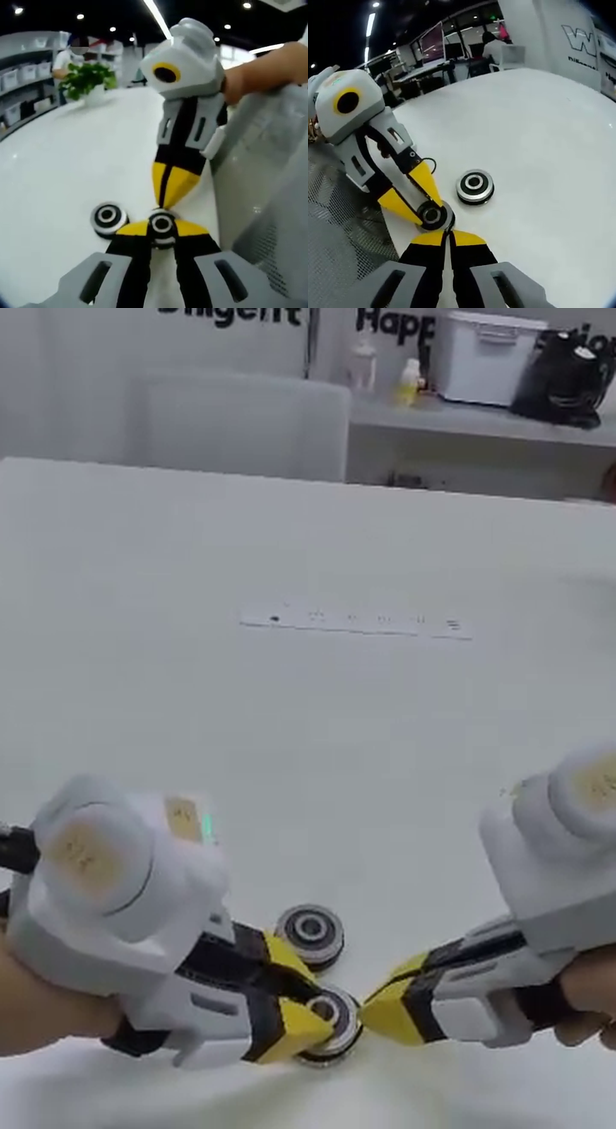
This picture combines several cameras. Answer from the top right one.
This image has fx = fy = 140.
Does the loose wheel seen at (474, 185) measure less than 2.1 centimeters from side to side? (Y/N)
N
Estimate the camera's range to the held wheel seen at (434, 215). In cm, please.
13 centimeters
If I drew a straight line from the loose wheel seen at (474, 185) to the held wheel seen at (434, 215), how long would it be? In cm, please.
5 centimeters
